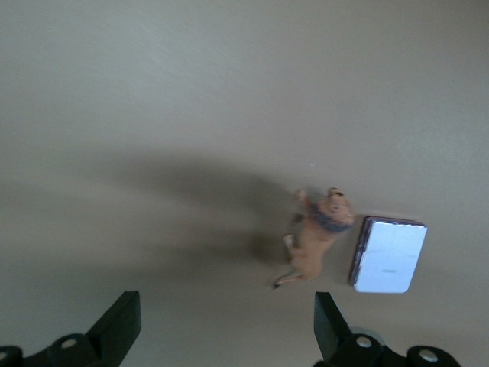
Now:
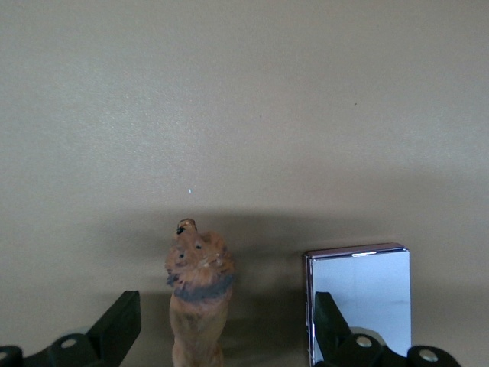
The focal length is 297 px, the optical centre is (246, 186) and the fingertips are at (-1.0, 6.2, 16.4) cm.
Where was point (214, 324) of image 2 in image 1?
[330, 246]
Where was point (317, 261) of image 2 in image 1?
[375, 223]
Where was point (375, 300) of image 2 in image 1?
[400, 252]
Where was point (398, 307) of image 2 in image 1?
[411, 259]
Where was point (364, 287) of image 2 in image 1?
[397, 243]
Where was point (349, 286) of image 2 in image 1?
[389, 241]
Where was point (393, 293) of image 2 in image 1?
[411, 250]
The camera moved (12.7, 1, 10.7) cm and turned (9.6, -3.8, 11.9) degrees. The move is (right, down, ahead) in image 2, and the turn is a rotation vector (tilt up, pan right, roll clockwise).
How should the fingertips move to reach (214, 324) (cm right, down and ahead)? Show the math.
Match in image 1: (330, 246)
Lens distortion: small
Corrected for the turn = (330, 246) rotated by (-9.6, 3.8, -11.9) degrees = (373, 279)
Disparity in x = 373 − 214 = 159 px
Pixels from centre = 373 − 246 = 127 px
Depth = (focal length × move right − pixels from centre × move ahead) / disparity = (297 × 12.7 − 127 × 10.7) / 159 = (3771.9 − 1358.9) / 159 = 2413 / 159 = 15.2 cm
Right of the camera = (x − centre x) × depth / focal length = (214 − 246) × 15.2 / 297 = -1.6 cm
Down from the camera = (y − centre y) × depth / focal length = (324 − 186) × 15.2 / 297 = 7.1 cm
Offset = (right, down, depth) − fingertips = (-1.6, 7.1, 15.2) − (-1.0, 6.2, 16.4) = (-0.6, 0.9, -1.2) cm
Between the fingers? yes
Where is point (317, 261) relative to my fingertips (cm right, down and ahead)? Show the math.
Match in image 1: (375, 223)
Lens distortion: small
Corrected for the turn = (375, 223) rotated by (-9.6, 3.8, -11.9) degrees = (414, 245)
Disparity in x = 414 − 317 = 97 px
Pixels from centre = 414 − 246 = 168 px
Depth = (focal length × move right − pixels from centre × move ahead) / disparity = (297 × 12.7 − 168 × 10.7) / 97 = (3771.9 − 1797.6) / 97 = 1974.3 / 97 = 20.4 cm
Right of the camera = (x − centre x) × depth / focal length = (317 − 246) × 20.4 / 297 = 4.9 cm
Down from the camera = (y − centre y) × depth / focal length = (261 − 186) × 20.4 / 297 = 5.2 cm
Offset = (right, down, depth) − fingertips = (4.9, 5.2, 20.4) − (-1.0, 6.2, 16.4) = (5.9, -1.0, 4.0) cm
Between the fingers? no
